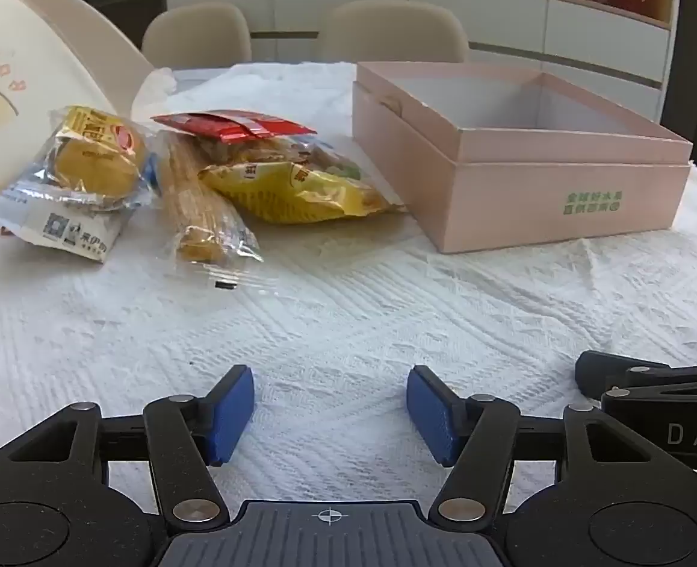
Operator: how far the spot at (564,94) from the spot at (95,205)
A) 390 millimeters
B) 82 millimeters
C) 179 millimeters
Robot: A
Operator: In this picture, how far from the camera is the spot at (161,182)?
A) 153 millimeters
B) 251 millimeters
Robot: B
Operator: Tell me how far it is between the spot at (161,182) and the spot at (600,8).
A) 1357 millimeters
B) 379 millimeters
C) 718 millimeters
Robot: A
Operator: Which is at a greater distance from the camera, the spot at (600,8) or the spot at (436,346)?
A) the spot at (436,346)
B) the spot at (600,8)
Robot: B
